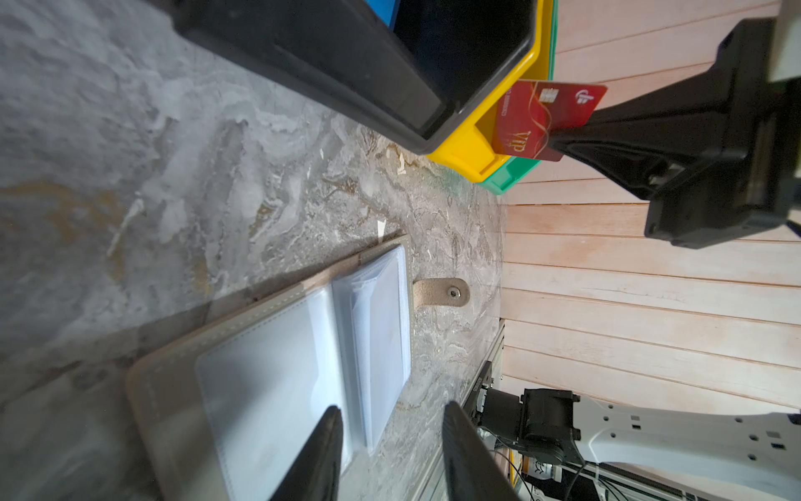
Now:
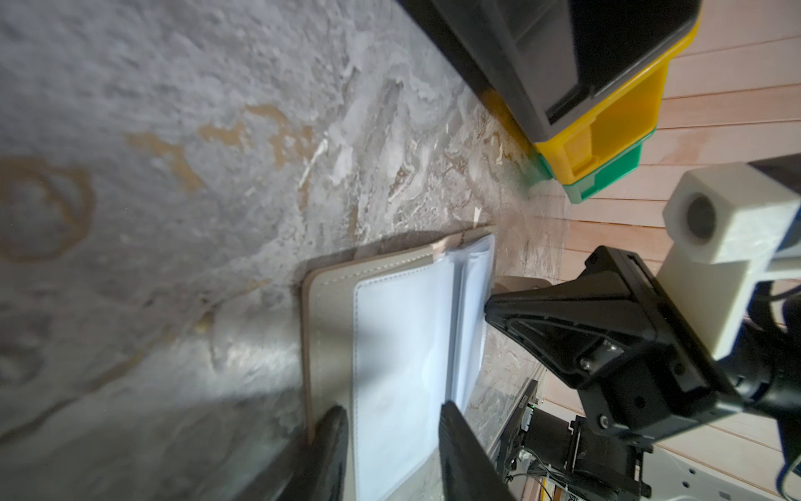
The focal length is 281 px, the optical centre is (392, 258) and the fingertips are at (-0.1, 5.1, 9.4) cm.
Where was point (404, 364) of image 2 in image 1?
[285, 406]
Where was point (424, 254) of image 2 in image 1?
[294, 294]
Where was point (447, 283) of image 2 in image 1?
[331, 315]
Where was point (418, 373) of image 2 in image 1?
[305, 408]
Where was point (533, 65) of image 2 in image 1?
[384, 92]
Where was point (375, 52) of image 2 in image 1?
[197, 97]
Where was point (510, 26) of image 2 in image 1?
[321, 65]
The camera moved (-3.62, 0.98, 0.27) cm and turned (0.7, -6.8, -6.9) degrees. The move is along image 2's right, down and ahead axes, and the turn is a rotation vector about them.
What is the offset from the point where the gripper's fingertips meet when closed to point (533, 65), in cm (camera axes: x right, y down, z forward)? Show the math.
In image 1: (384, 92)
Lens distortion: small
Corrected for the turn = (384, 92) rotated by (-0.7, 6.8, 6.9) degrees = (437, 98)
Shift in x = 437 - 533 = -96 px
Pixels from centre = 437 - 392 = 45 px
Depth = (focal length * move right - pixels from centre * move ahead) / shift = (281 * (-3.62) - 45 * 0.27) / (-96) = (-1017.22 - 12.15) / (-96) = -1029.37 / (-96) = 10.7 cm
Right of the camera: about 5.4 cm
Down from the camera: about -6.9 cm
Offset = (right, down, depth) - fingertips = (5.4, -6.9, 10.7) - (-0.1, 5.1, 9.4) = (5.5, -12.0, 1.3) cm
Would closing now pinch that exact spot? no
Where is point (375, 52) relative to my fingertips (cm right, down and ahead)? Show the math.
In image 1: (197, 97)
Lens distortion: small
Corrected for the turn = (197, 97) rotated by (-0.7, 6.8, 6.9) degrees = (262, 93)
Shift in x = 262 - 375 = -113 px
Pixels from centre = 262 - 392 = -130 px
Depth = (focal length * move right - pixels from centre * move ahead) / shift = (281 * (-3.62) - (-130) * 0.27) / (-113) = (-1017.22 - (-35.1)) / (-113) = -982.12 / (-113) = 8.7 cm
Right of the camera: about -0.5 cm
Down from the camera: about -6.0 cm
Offset = (right, down, depth) - fingertips = (-0.5, -6.0, 8.7) - (-0.1, 5.1, 9.4) = (-0.4, -11.1, -0.7) cm
Would closing now pinch that exact spot? no
